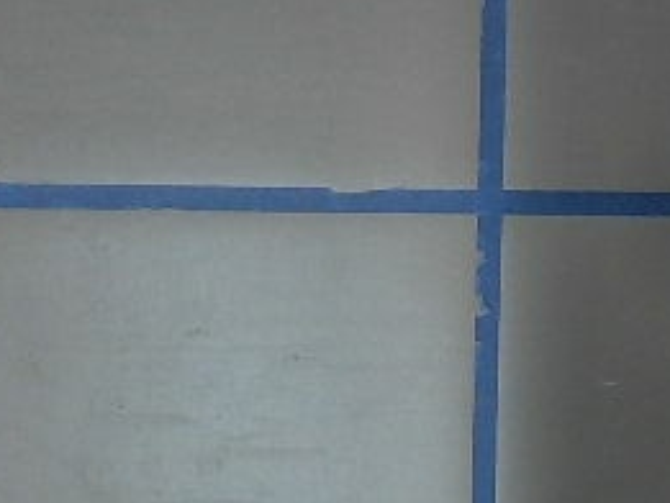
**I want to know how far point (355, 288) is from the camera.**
491 mm from the camera.

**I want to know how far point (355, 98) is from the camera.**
483 mm from the camera.

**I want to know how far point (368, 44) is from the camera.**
481 mm from the camera.

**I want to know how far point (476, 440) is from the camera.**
493 mm from the camera.

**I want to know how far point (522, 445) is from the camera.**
490 mm from the camera.

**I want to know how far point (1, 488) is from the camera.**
521 mm from the camera.

